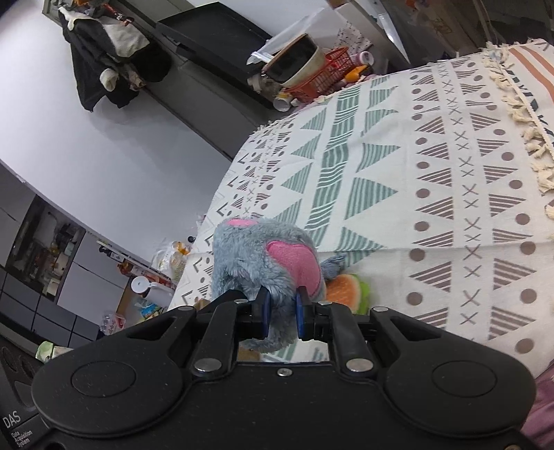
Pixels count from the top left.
the spot at [285, 274] compared to the spot at [234, 76], nearer: the spot at [285, 274]
the spot at [487, 217] distance from the spot at [101, 127]: 173 centimeters
farther target (the spot at [290, 174], the spot at [101, 127]): the spot at [101, 127]
more distant of the spot at [392, 117] / the spot at [68, 278]: the spot at [68, 278]
range to the spot at [487, 217]: 22 centimeters
range the spot at [392, 117] to the spot at [68, 278]: 279 centimeters
